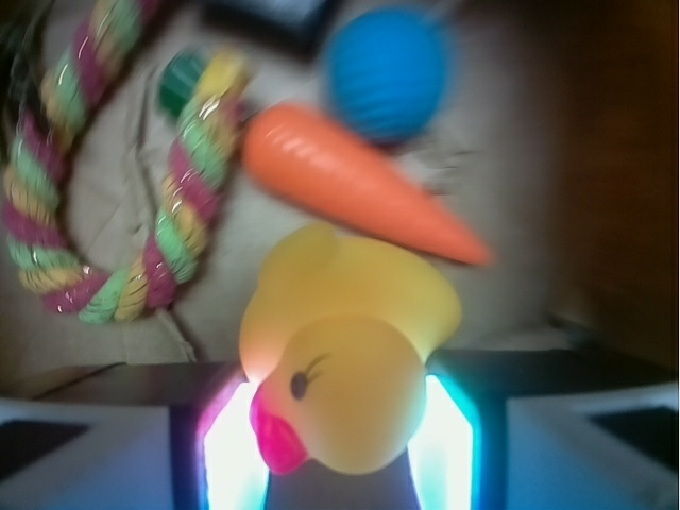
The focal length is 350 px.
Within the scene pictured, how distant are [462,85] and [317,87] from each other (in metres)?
0.051

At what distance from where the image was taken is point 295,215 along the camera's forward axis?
0.121 m

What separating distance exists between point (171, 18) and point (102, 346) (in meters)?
0.118

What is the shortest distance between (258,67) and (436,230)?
3.08 inches

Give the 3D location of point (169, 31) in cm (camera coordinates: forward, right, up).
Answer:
(11.0, -5.1, 7.5)

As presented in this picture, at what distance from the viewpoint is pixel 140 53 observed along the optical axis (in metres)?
0.110

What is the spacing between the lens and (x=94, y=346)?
0.127 metres

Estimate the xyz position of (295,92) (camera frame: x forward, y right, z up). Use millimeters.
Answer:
(114, -9, 55)

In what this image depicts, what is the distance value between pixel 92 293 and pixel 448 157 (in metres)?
0.130

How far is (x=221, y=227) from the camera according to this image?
0.121 metres

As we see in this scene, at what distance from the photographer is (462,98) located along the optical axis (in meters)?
0.119

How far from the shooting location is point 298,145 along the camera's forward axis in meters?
0.102

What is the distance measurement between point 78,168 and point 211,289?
0.062m

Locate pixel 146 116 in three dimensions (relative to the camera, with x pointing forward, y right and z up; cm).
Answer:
(11.3, -5.9, 4.8)

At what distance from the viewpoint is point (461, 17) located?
11.5cm

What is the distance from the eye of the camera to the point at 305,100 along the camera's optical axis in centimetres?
11.4

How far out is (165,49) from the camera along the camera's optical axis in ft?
0.363
